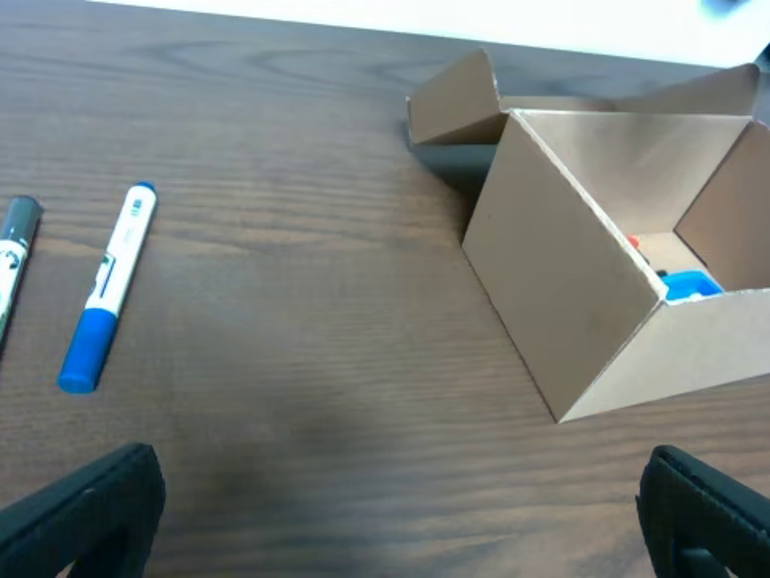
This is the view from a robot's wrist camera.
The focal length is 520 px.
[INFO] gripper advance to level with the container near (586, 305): 13.8 cm
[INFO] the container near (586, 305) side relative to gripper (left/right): right
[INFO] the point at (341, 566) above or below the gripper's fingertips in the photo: below
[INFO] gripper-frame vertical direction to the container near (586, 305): down
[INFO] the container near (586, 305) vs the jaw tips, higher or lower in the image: higher
